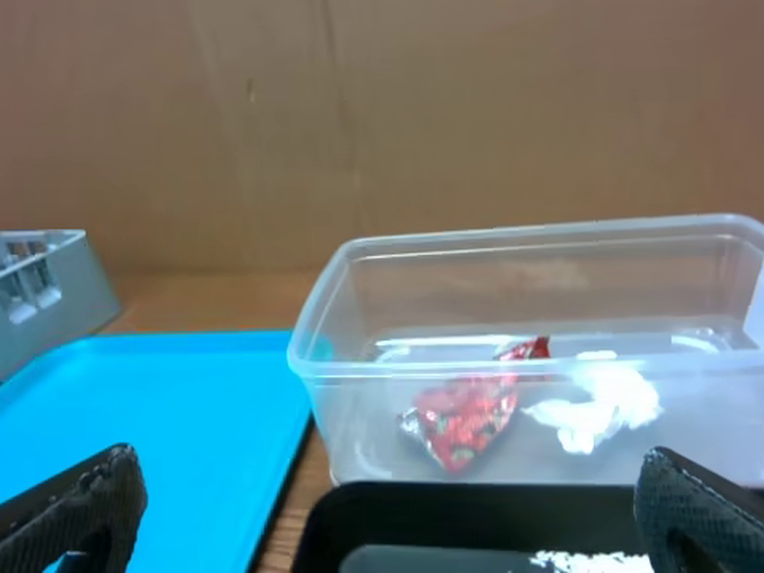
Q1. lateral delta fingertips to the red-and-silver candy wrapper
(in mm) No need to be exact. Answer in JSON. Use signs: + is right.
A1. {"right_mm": 39}

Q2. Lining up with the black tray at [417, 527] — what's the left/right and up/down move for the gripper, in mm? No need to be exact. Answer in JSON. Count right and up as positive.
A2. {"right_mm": 16, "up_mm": -166}

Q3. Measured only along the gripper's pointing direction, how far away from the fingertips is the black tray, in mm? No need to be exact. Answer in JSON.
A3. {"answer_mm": 129}

